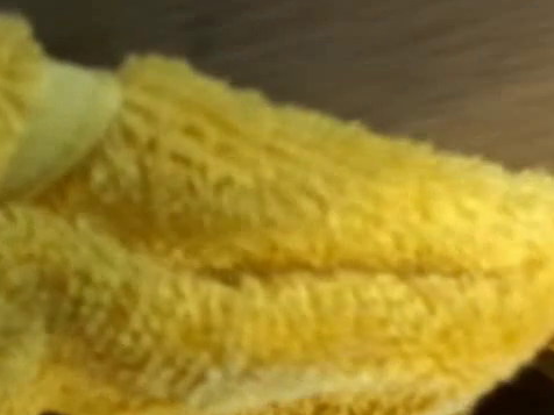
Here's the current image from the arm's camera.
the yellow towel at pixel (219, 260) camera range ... 12.5 cm
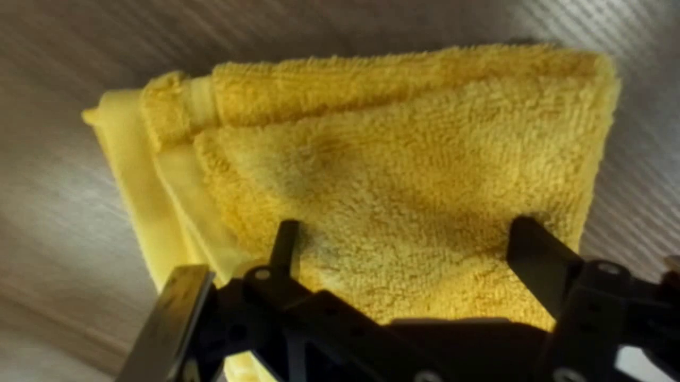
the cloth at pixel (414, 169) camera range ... 14.6 cm
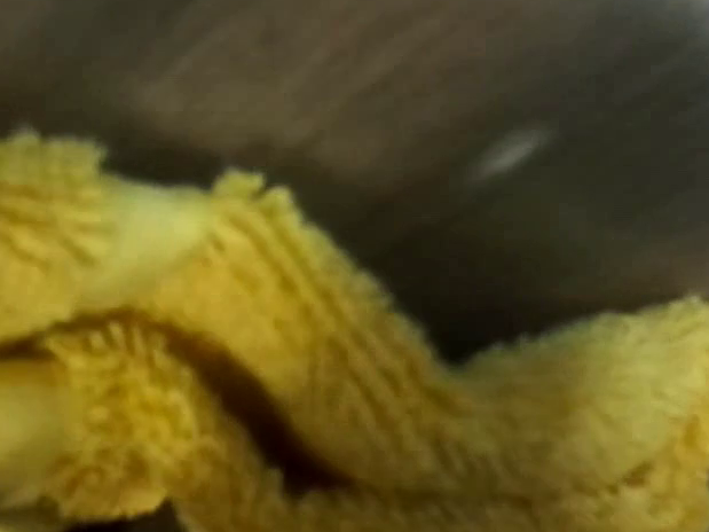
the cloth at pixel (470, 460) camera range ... 10.7 cm
